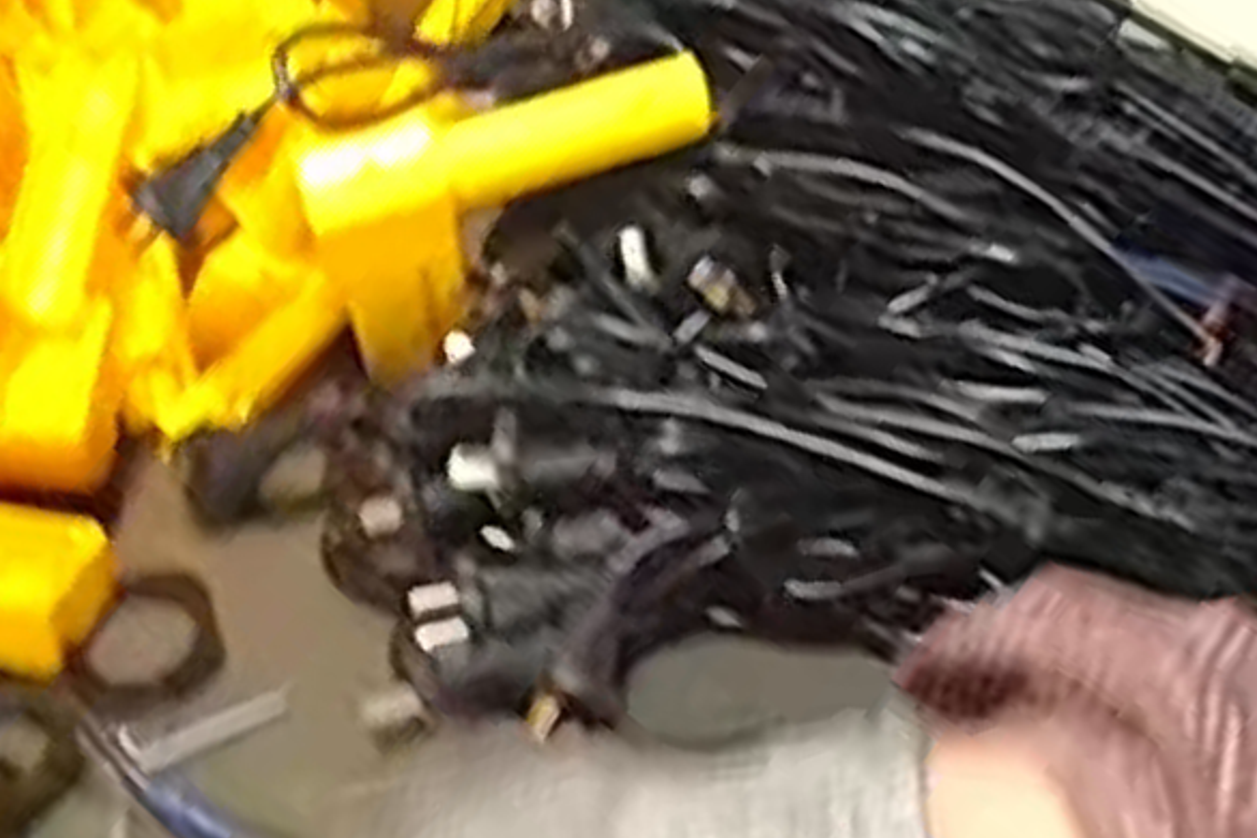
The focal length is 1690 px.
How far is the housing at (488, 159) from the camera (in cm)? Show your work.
Opposite edges: (310, 246), (715, 115)
Real span ≈ 15.1 cm
Apparent span = √((715 - 310)² + (246 - 115)²) = 426 px
Distance from the camera = focal length × real span / apparent span = 1690 × 15.1 / 426 = 59.9 cm
